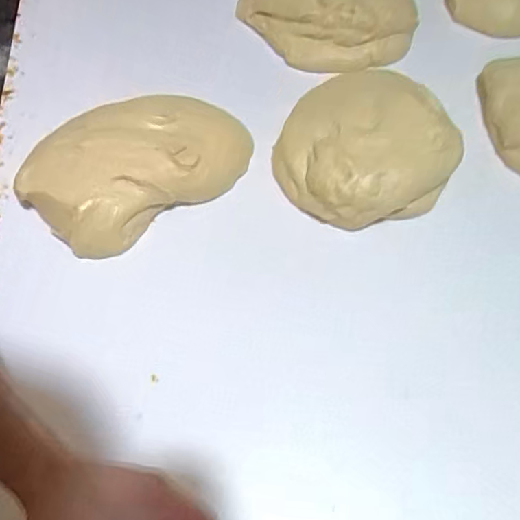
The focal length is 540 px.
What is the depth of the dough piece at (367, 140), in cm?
60.9
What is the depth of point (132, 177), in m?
0.57
